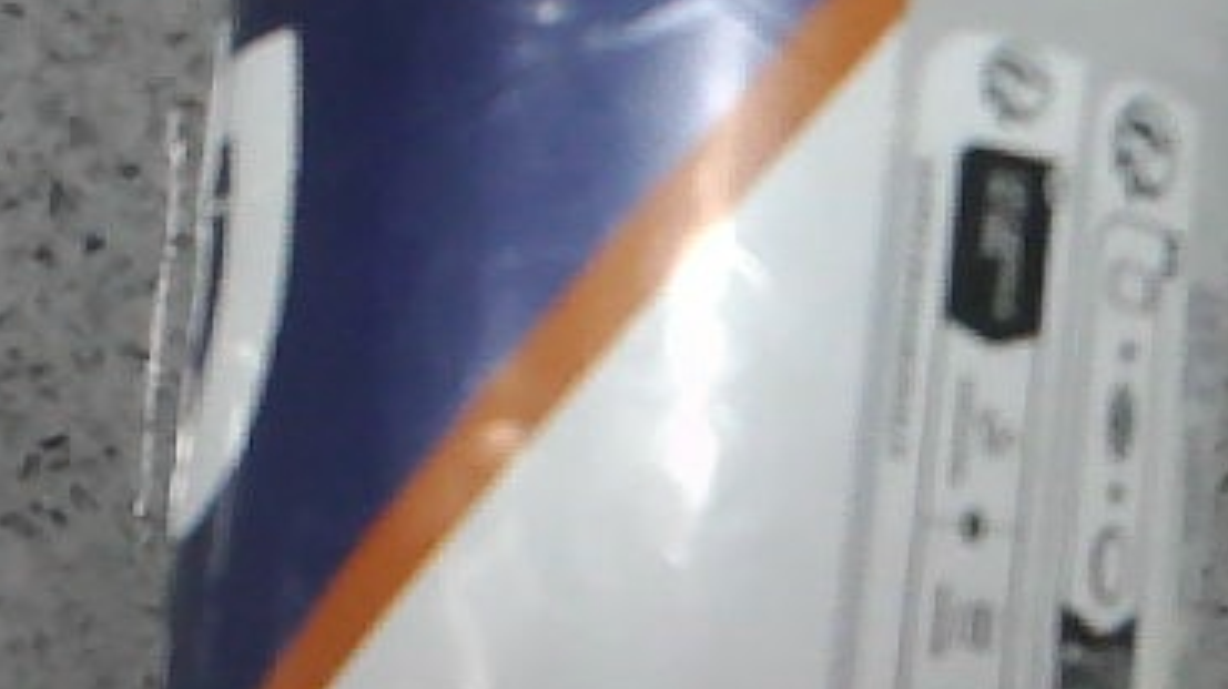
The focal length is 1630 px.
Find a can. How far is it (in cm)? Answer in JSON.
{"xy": [723, 188], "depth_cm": 7.8}
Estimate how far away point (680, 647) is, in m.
0.077
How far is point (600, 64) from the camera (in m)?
0.077
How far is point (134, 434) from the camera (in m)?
0.146
